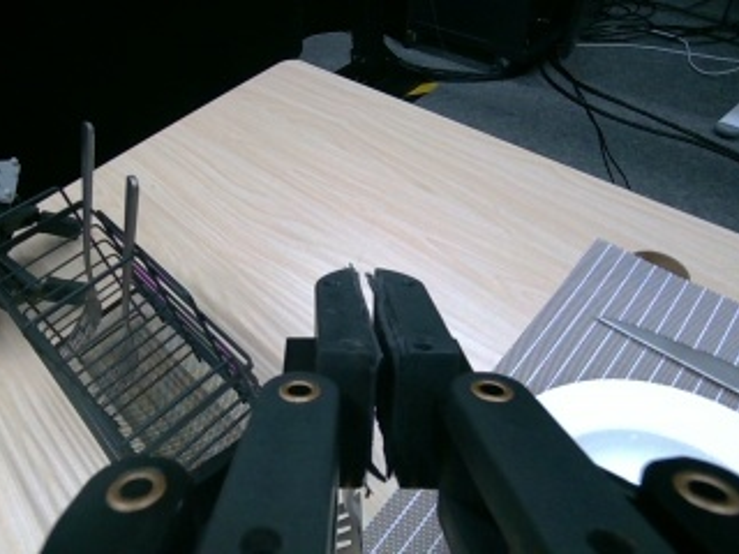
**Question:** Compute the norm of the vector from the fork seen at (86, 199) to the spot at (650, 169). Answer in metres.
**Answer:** approx 1.53 m

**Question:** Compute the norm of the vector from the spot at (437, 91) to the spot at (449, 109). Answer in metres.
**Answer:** approx 0.12 m

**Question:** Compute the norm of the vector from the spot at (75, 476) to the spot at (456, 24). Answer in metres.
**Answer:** approx 1.82 m

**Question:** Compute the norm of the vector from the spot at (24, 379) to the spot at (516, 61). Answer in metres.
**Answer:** approx 1.77 m

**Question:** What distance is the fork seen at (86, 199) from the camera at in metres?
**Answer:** I'd estimate 0.33 m.

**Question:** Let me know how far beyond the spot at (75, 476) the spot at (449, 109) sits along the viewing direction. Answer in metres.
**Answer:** Something like 1.37 m.

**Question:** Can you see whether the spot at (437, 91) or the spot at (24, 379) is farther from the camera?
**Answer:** The spot at (437, 91).

